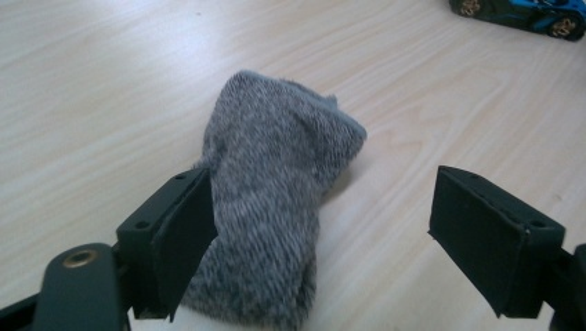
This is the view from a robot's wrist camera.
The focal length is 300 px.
Query: Do you think the sock at <277, 200> or the car at <525, 14> is closer to the camera?
Result: Of the sock at <277, 200> and the car at <525, 14>, nearest the camera position is the sock.
Query: Which is the far one, the point at <520, 105> or the point at <335, 231>?
Result: Comparing the point at <335, 231> and the point at <520, 105>, the more distant object is the point at <520, 105>.
Query: How far into the scene is the point at <239, 160>, counting from the camera? Report lengths in metres.
Result: The z-distance from the camera to the point at <239, 160> is 0.151 m.
Query: Would the point at <167, 250> be more than 0.1 m from the camera in this shot?
Result: no
Query: For this image, determine the depth of the point at <115, 62>. Report lengths in metres.
Result: The point at <115, 62> is at a depth of 0.243 m.
Query: How far into the scene is the point at <438, 141>, counting from the camera? Report lengths in metres.
Result: Relative to the camera, the point at <438, 141> sits at a depth of 0.221 m.
Query: What's the distance from my viewpoint to the point at <351, 226>? Report lengths in metres.
Result: The estimated depth of the point at <351, 226> from the camera is 0.181 m.
